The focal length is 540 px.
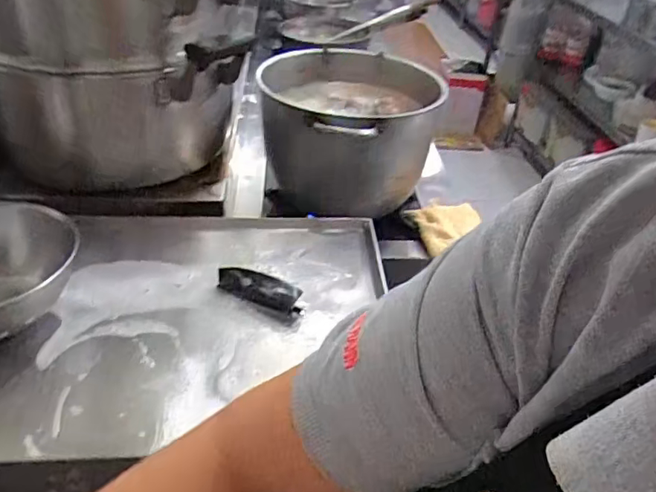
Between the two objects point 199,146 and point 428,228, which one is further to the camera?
point 428,228

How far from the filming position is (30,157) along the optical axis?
0.781 metres

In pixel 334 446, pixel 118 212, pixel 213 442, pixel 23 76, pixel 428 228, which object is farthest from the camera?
pixel 428 228

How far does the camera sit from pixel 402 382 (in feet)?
0.781

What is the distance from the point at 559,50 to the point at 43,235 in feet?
8.454

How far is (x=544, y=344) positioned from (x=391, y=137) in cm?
67.5

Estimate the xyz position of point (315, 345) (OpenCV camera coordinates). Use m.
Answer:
(-0.014, 0.117, 0.637)

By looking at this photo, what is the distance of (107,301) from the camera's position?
0.666 meters

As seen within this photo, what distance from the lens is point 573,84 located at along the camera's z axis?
239.8 cm

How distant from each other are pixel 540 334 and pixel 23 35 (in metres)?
0.728

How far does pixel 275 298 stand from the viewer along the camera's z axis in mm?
670

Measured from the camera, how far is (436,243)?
94.8 cm

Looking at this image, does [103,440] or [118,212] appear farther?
[118,212]

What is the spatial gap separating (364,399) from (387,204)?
28.81 inches

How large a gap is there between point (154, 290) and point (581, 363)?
59.4cm

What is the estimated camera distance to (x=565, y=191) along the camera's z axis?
0.688 feet

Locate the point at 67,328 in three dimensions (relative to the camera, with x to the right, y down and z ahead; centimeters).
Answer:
(-30.7, 9.8, 63.7)

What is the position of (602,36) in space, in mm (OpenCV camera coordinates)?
(1213, -930, 2394)

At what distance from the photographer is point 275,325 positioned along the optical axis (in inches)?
25.78

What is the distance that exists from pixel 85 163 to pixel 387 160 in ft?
1.504

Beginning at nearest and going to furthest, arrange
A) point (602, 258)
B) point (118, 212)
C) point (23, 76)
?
point (602, 258) → point (23, 76) → point (118, 212)

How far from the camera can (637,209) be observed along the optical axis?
0.183 meters

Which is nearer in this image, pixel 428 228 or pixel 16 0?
pixel 16 0
